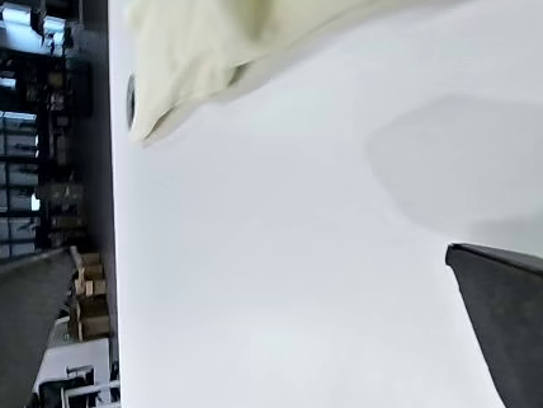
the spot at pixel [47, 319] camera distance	88 mm
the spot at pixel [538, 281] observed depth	63 mm
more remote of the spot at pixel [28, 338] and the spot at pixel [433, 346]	the spot at pixel [433, 346]
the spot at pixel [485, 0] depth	112 mm
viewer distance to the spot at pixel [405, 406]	127 mm
